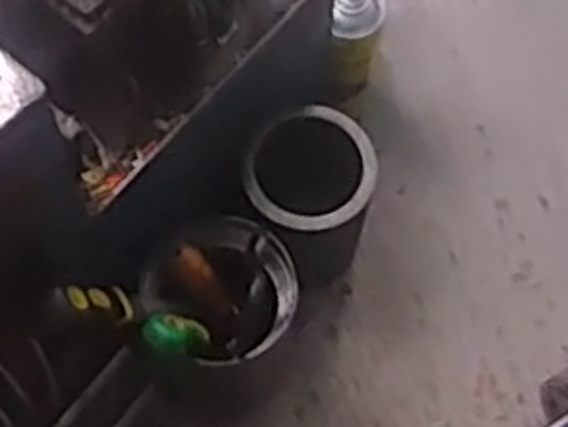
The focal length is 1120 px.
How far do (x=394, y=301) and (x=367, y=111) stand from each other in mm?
194

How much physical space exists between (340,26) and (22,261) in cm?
35.5

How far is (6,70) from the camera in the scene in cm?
61.5

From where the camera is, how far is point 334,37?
962 mm

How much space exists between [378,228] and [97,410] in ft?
1.01

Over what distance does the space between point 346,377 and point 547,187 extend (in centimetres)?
28.0

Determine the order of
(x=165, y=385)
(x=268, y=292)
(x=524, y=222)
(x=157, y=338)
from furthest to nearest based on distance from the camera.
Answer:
1. (x=524, y=222)
2. (x=165, y=385)
3. (x=268, y=292)
4. (x=157, y=338)

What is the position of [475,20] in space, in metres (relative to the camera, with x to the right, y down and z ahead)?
(0.203, -0.204, 1.174)

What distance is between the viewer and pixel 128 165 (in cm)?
79.1

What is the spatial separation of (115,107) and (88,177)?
0.06 metres

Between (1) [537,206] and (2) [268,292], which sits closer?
(2) [268,292]

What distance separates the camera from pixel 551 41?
3.851 feet

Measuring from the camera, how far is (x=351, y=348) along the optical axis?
1009 mm

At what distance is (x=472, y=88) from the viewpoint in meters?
1.14

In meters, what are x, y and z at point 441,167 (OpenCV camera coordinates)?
(0.153, -0.044, 1.084)

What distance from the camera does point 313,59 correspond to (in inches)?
37.17

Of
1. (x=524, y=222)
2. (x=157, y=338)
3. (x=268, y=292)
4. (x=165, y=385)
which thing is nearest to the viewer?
(x=157, y=338)

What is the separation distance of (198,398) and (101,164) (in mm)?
270

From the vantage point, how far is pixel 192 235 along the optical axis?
2.864ft

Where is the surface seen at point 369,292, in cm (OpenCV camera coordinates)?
(7.9, 7.2, 103.1)

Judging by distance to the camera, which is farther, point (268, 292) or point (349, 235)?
point (349, 235)

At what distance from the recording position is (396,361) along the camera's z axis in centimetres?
100.9

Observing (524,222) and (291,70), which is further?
(524,222)
